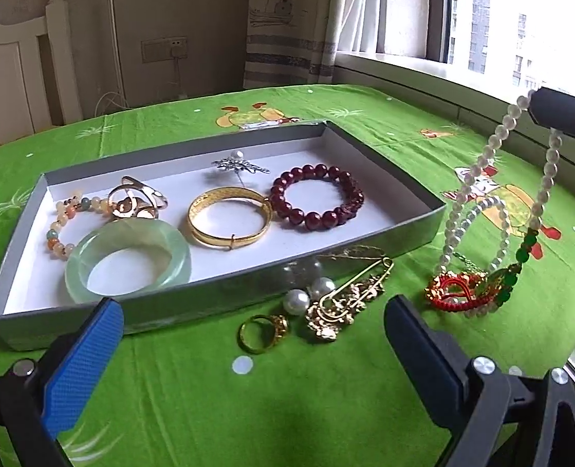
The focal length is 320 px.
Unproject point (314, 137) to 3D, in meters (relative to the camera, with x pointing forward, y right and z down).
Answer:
(0.320, 0.029, -0.100)

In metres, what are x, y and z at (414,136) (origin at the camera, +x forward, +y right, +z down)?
(0.387, 0.172, -0.126)

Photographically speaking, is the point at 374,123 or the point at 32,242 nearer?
the point at 32,242

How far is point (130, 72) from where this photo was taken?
3.103 feet

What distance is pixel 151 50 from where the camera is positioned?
0.936 metres

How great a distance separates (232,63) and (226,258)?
1.156 meters

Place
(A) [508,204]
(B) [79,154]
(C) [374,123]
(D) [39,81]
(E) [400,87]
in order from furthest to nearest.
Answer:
(D) [39,81] → (E) [400,87] → (C) [374,123] → (B) [79,154] → (A) [508,204]

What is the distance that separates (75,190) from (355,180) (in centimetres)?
25.7

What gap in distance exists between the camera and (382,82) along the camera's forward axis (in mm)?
621

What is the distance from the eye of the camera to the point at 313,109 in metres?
0.457

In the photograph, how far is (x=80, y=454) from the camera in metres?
0.093

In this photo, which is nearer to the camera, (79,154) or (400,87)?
(79,154)

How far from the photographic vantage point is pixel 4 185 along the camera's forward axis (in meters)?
0.266

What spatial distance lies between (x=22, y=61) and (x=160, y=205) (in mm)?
1090

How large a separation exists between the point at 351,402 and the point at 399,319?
0.181ft

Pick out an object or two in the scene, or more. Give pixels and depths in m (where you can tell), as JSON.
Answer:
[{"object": "dark red bead bracelet", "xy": [317, 195]}, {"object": "grey tray", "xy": [388, 176], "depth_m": 0.253}, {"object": "gold pin brooch", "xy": [350, 297], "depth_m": 0.172}, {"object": "gold ring", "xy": [261, 330]}, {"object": "pastel bead bracelet", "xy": [62, 227]}, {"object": "jade bangle", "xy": [128, 259]}]

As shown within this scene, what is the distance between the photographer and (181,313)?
0.491 ft

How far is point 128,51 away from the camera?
897 mm
